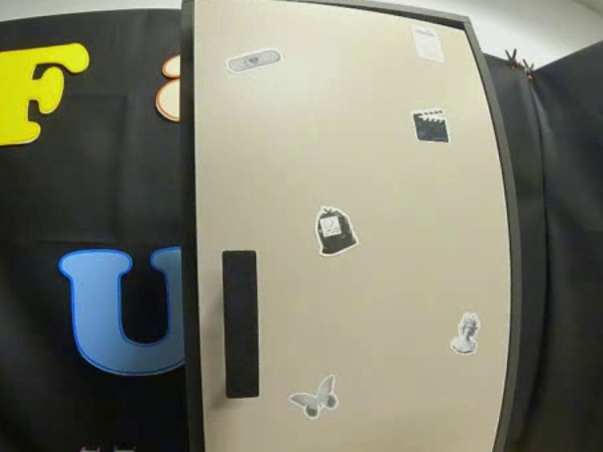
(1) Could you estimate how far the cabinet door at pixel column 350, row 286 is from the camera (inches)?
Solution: 16.3
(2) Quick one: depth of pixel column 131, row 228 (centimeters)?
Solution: 82.5
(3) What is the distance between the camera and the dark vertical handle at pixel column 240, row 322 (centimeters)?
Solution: 38.0
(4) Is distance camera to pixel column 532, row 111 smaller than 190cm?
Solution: yes
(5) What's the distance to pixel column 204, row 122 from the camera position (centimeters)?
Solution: 40.8
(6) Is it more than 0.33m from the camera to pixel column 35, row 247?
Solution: yes
